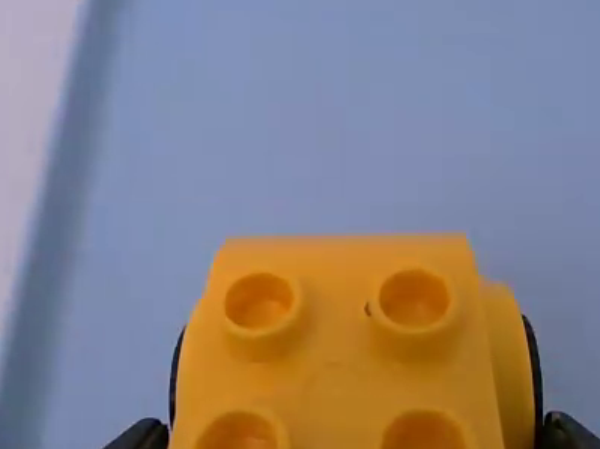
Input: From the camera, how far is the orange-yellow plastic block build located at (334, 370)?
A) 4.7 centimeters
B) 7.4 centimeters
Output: B
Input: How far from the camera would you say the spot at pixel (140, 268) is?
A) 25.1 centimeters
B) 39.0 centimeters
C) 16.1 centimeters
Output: C
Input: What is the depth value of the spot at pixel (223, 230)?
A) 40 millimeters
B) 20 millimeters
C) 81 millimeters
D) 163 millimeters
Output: D
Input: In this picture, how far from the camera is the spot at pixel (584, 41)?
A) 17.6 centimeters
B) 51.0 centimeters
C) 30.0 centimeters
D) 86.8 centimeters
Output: A
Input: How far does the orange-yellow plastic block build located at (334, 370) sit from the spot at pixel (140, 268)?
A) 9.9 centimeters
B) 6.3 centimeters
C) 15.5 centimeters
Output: A
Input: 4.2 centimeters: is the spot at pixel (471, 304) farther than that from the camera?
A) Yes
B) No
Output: A
